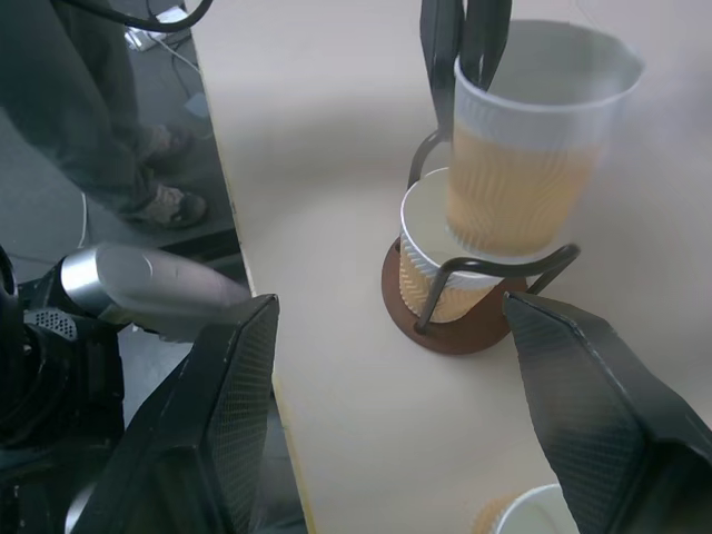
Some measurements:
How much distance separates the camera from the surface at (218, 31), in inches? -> 17.5 inches
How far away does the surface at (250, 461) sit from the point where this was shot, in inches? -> 3.0 inches
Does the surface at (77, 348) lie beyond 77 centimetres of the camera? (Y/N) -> N
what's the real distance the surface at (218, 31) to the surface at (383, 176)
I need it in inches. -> 9.6 inches
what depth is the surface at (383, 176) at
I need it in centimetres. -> 36.3 centimetres
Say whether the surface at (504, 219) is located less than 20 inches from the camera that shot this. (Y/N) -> Y
